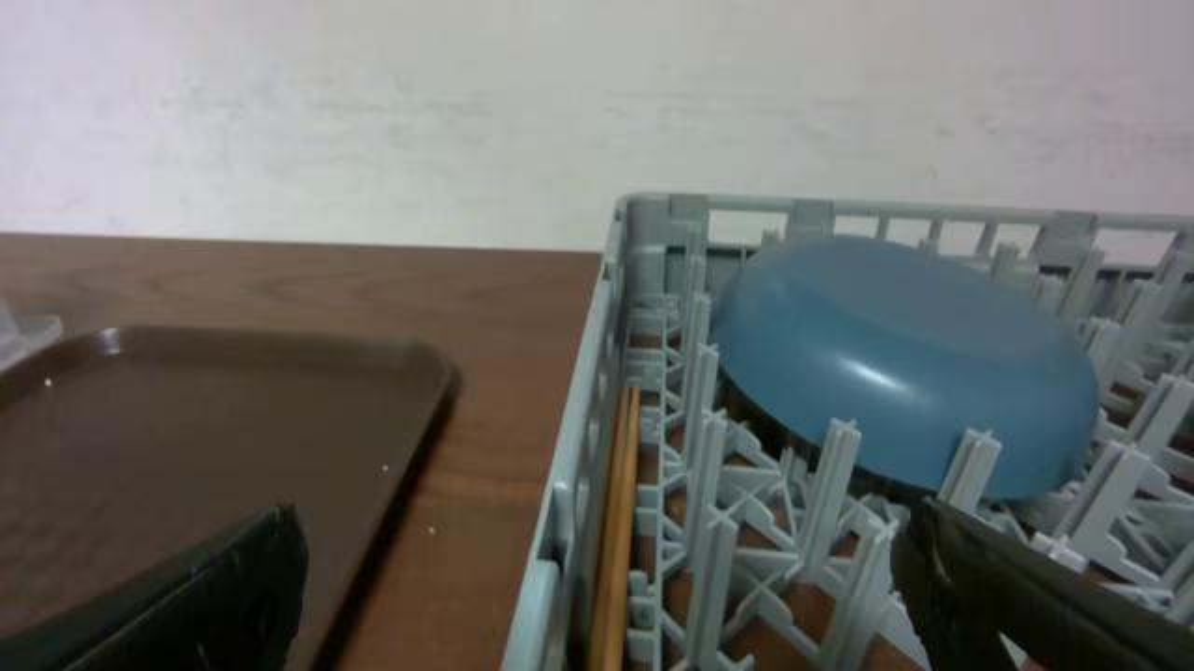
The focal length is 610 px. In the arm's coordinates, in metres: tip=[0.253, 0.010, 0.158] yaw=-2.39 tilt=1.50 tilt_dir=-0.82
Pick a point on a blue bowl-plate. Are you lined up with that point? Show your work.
Blue bowl-plate: pixel (877, 336)
Spot straight below the gripper: below the image
Error right in the image ≈ 0.129 m
Error up in the image ≈ 0.174 m
Image right, in the arm's axes = (cos(yaw), sin(yaw)) = (cos(-2.39), sin(-2.39)) = (-0.731, -0.683)
Image up, in the arm's axes = (-sin(yaw), cos(yaw)) = (0.683, -0.731)
Move = error right × image right + error up × image up = 0.129 × (-0.731, -0.683) + 0.174 × (0.683, -0.731) = (0.025, -0.215) m
Target = tip + move = (0.253, 0.010) + (0.025, -0.215) = (0.278, -0.205) m
Distance to move = √(0.025² + (-0.215)²) = 0.216 m
Lined up (within 0.02 m)? 0.216 ≥ 0.02, so no
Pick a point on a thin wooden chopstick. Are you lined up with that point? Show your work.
Thin wooden chopstick: pixel (620, 450)
Spot straight below the gripper: below the image
Error right in the image ≈ 0.013 m
Error up in the image ≈ 0.192 m
Image right, in the arm's axes = (cos(yaw), sin(yaw)) = (cos(-2.39), sin(-2.39)) = (-0.731, -0.683)
Image up, in the arm's axes = (-sin(yaw), cos(yaw)) = (0.683, -0.731)
Move = error right × image right + error up × image up = 0.013 × (-0.731, -0.683) + 0.192 × (0.683, -0.731) = (0.122, -0.149) m
Target = tip + move = (0.253, 0.010) + (0.122, -0.149) = (0.375, -0.139) m
Distance to move = √(0.122² + (-0.149)²) = 0.193 m
Lined up (within 0.02 m)? 0.193 ≥ 0.02, so no
